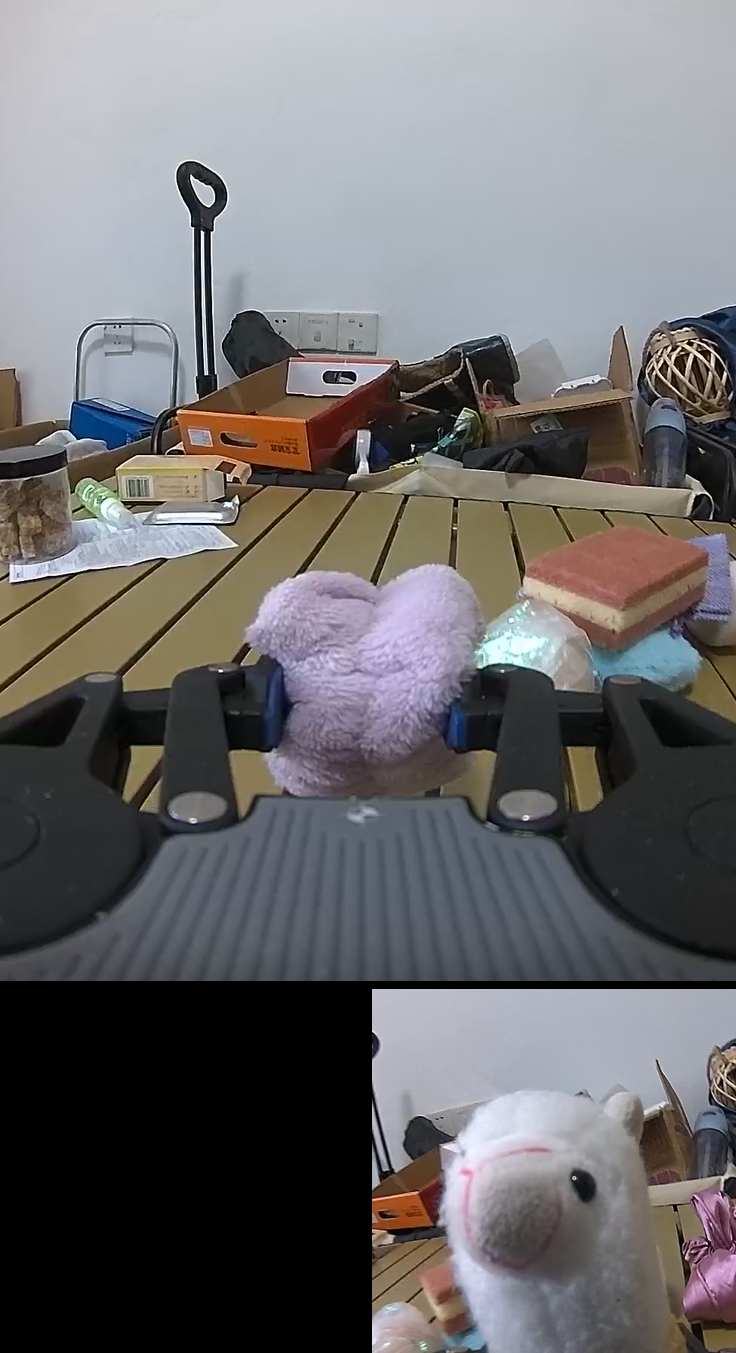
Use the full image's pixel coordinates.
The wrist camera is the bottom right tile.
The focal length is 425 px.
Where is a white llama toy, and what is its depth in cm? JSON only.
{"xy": [558, 1254], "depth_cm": 7.6}
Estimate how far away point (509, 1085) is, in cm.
116.9
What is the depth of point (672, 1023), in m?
1.065
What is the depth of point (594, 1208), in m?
0.077
